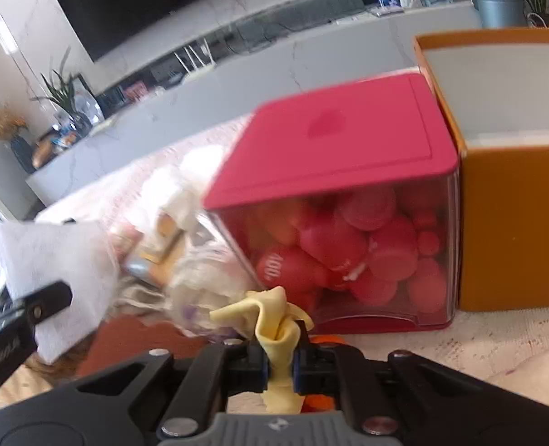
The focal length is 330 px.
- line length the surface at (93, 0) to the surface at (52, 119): 36.5 inches.
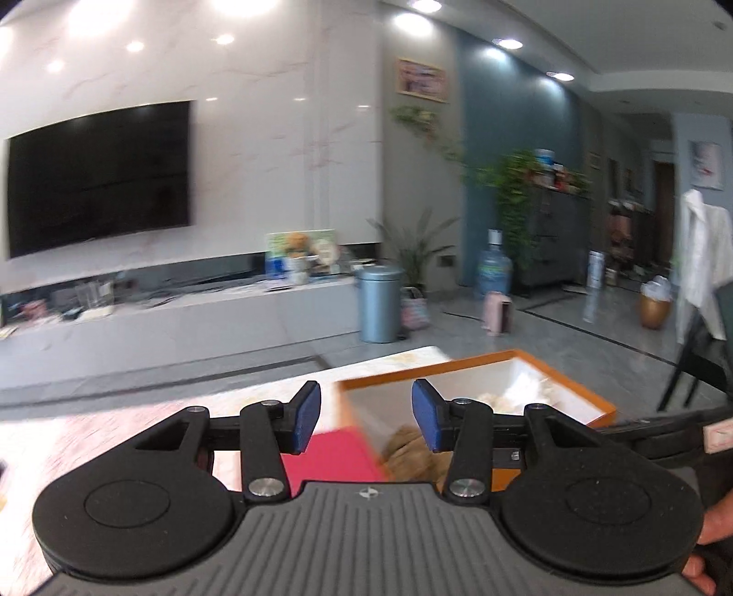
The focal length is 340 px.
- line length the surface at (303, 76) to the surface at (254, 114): 15.6 inches.
